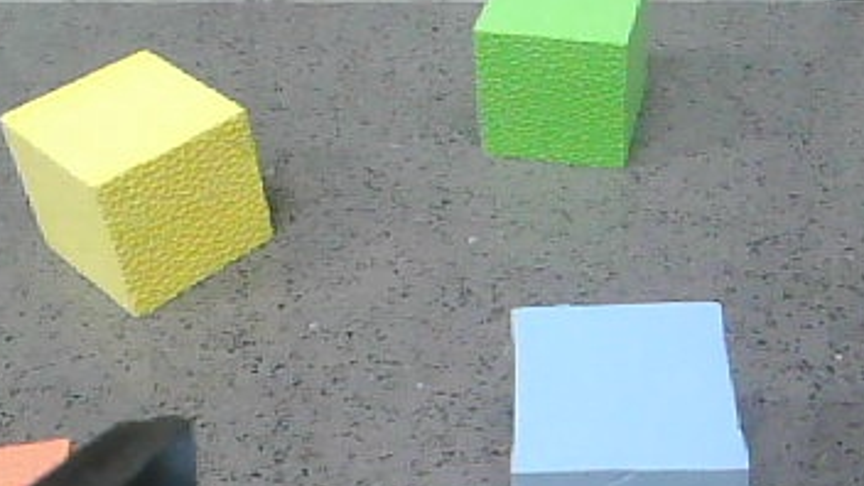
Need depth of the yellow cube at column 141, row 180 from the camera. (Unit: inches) 15.8 inches
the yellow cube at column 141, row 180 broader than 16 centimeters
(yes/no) No
